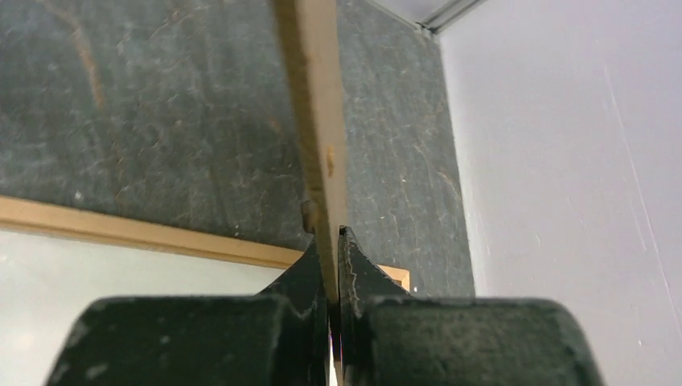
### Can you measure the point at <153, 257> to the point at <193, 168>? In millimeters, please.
approx 90mm

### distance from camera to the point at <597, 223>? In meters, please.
Around 0.478m.

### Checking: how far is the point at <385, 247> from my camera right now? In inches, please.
It's 18.3in away.

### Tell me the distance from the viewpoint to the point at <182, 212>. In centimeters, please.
About 31.6cm from the camera.

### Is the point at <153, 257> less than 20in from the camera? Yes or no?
yes

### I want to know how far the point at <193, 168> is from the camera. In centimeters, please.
The camera is 33.2cm from the point at <193, 168>.

